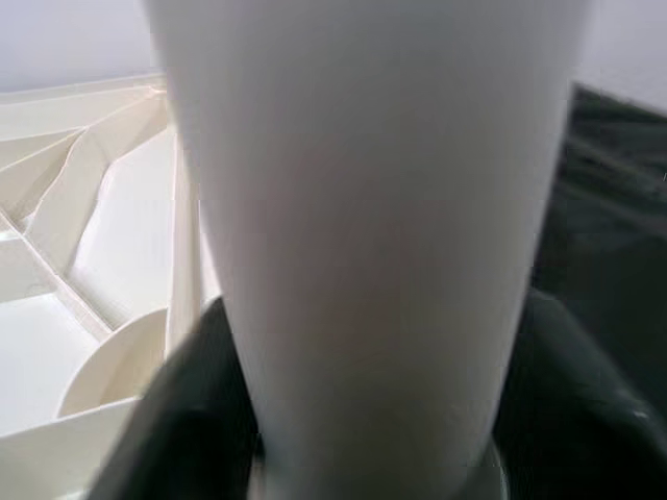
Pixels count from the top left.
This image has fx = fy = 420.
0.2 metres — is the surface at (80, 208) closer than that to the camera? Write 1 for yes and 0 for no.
0
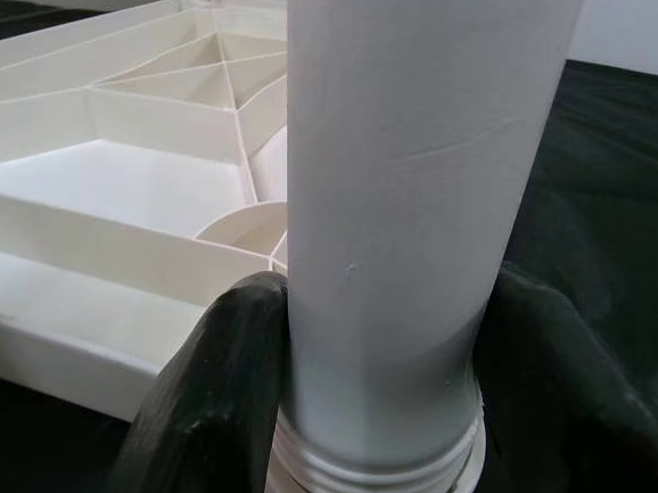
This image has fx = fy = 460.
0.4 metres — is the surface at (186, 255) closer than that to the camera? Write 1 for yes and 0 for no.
1
